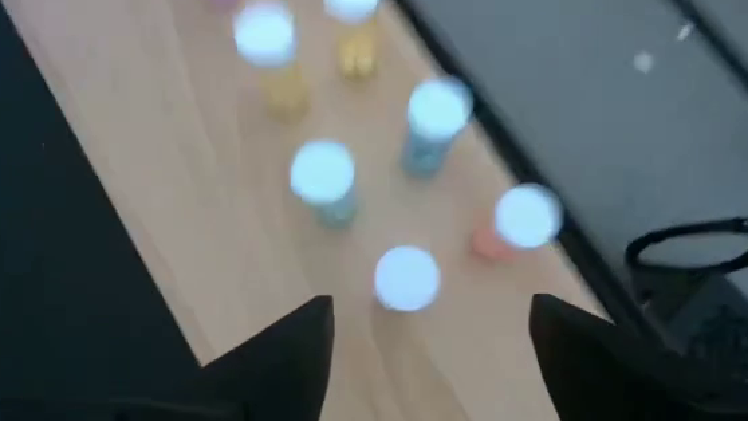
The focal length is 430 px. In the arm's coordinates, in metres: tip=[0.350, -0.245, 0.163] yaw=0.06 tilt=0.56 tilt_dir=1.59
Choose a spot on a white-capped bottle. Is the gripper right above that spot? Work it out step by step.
White-capped bottle: pixel (408, 278)
Spot straight below the gripper: (410, 315)
Error right in the picture ≈ -0.001 m
Error up in the picture ≈ 0.014 m
Picture right, in the arm's axes = (cos(yaw), sin(yaw)) = (cos(0.06), sin(0.06)) = (0.998, 0.060)
Picture up, in the arm's axes = (-sin(yaw), cos(yaw)) = (-0.060, 0.998)
Move = error right * picture right + error up * picture up = -0.001 * (0.998, 0.060) + 0.014 * (-0.060, 0.998) = (-0.002, 0.014) m
New position = tip + move = (0.350, -0.245) + (-0.002, 0.014) = (0.348, -0.231) m
Distance to move = sqrt((-0.002)^2 + 0.014^2) = 0.014 m
Lined up (within 0.02 m)? 0.014 < 0.02, so yes
